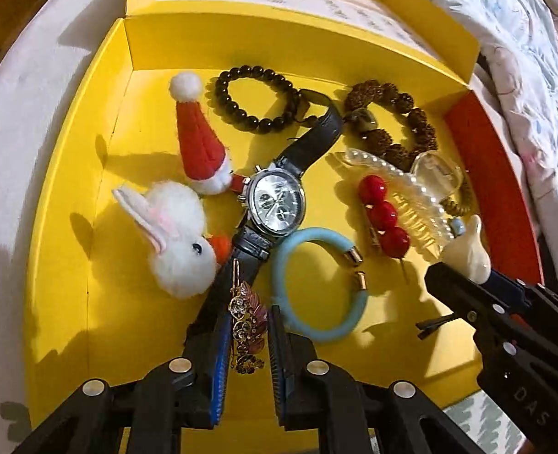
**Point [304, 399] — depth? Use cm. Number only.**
6.6

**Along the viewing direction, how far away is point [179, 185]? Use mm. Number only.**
128

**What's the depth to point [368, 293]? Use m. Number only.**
0.168

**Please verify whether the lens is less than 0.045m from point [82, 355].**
No

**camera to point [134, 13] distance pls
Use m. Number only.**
0.143

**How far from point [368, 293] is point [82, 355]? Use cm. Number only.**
17.1

